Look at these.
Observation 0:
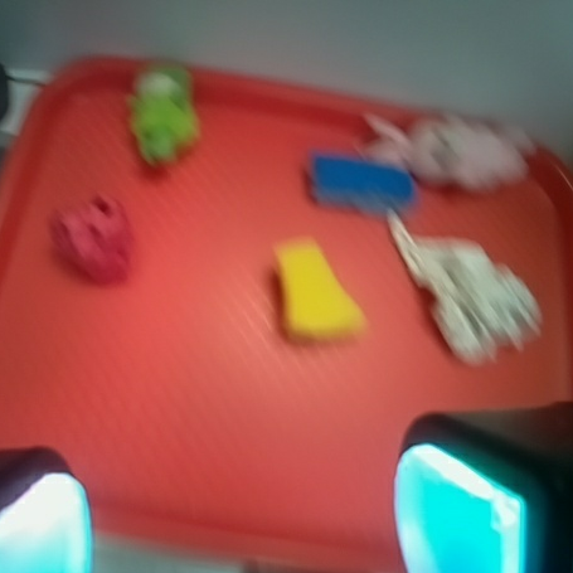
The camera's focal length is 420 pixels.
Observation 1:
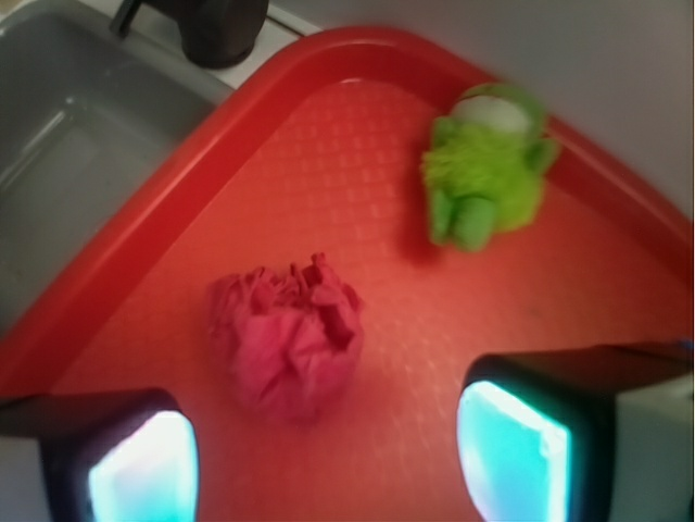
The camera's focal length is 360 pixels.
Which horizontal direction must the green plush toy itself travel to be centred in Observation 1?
left
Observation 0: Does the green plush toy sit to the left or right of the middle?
left
